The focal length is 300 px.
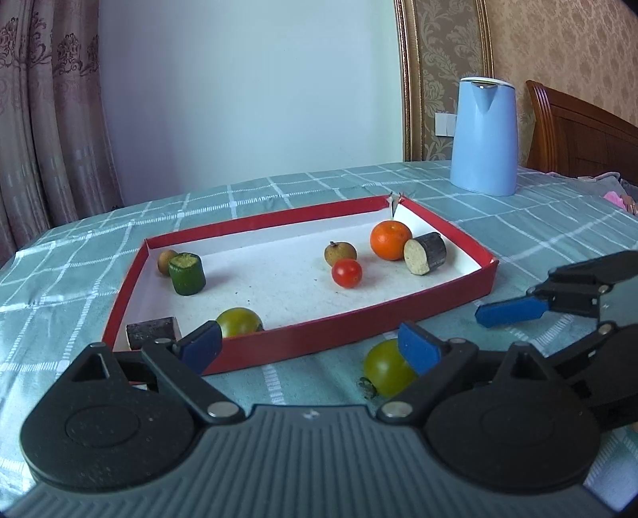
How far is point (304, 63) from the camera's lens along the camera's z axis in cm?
95.2

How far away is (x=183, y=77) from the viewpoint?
935 millimetres

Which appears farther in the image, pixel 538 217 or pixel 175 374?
pixel 538 217

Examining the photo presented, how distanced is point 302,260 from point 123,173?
1.185m

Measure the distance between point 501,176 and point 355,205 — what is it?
34.2 cm

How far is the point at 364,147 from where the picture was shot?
1.104 m

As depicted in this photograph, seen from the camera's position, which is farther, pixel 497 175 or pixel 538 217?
pixel 497 175

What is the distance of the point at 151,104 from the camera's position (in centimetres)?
96.6

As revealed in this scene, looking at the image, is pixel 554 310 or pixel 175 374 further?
pixel 554 310

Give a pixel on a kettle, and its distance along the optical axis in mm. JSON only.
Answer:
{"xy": [485, 136], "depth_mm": 458}

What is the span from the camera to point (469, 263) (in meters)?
0.255

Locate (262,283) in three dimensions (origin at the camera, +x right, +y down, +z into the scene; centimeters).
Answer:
(-4.4, 2.8, 26.9)

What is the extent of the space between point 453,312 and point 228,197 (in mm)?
447

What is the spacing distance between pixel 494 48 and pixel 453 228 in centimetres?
116.4

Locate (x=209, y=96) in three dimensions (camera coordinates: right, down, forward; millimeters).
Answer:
(-391, -603, 985)

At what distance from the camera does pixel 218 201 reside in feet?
1.683

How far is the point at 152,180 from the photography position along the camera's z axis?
1.112 meters

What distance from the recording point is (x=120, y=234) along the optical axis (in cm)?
40.8
